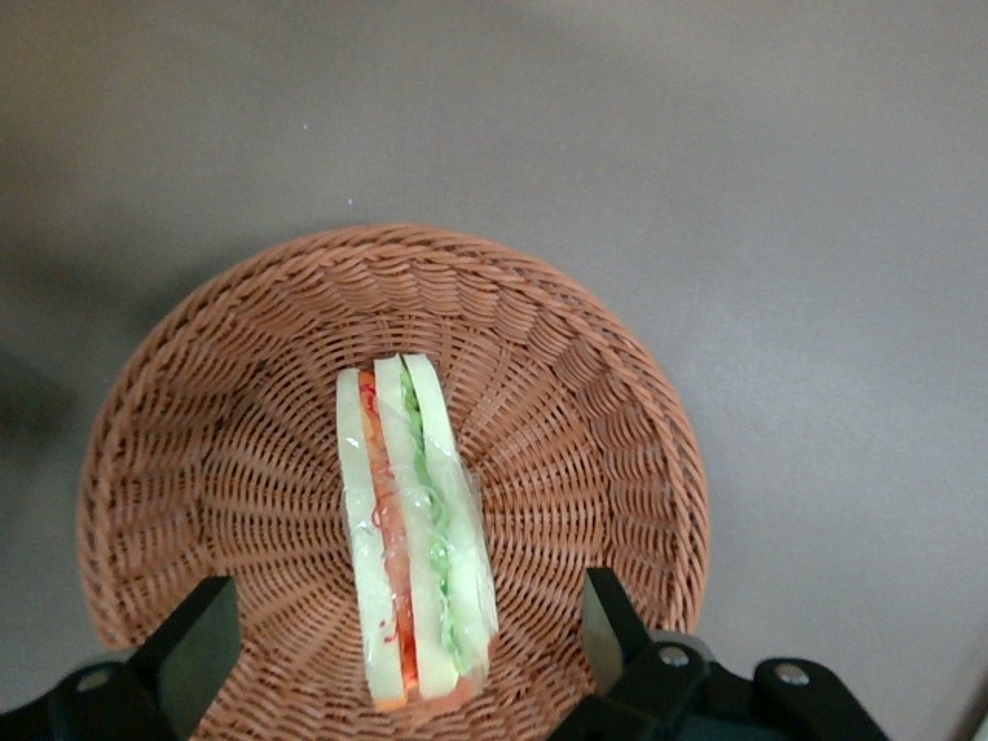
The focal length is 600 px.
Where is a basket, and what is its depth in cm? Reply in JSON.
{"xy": [210, 471], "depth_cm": 31.6}
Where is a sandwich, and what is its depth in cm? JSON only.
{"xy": [426, 610], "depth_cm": 21.7}
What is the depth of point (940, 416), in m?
0.33
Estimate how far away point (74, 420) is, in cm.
32.3
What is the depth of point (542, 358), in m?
0.31
